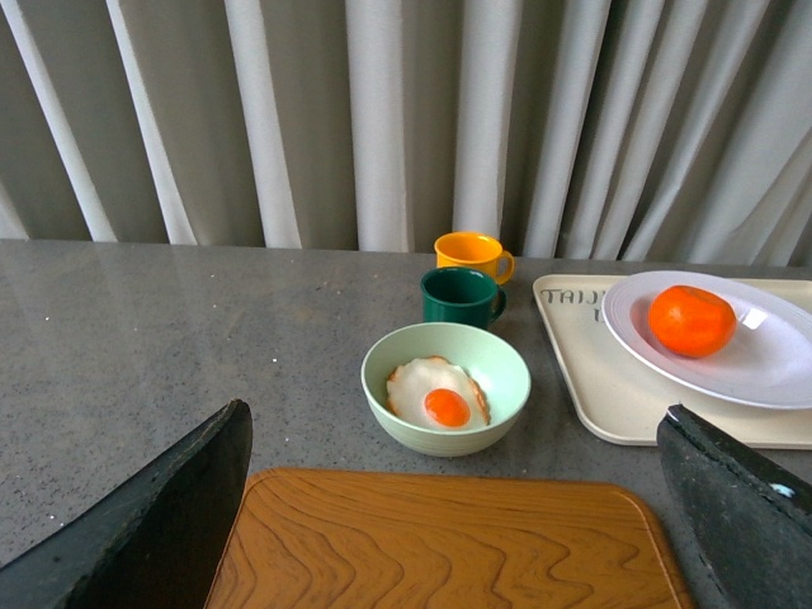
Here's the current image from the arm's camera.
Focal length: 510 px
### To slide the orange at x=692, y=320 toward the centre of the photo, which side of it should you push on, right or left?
right

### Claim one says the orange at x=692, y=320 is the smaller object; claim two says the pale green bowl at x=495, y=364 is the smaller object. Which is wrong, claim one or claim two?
claim two

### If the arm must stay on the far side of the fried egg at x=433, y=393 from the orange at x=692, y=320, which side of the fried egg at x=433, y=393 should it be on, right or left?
left

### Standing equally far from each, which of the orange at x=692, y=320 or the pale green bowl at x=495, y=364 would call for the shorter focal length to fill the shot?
the pale green bowl

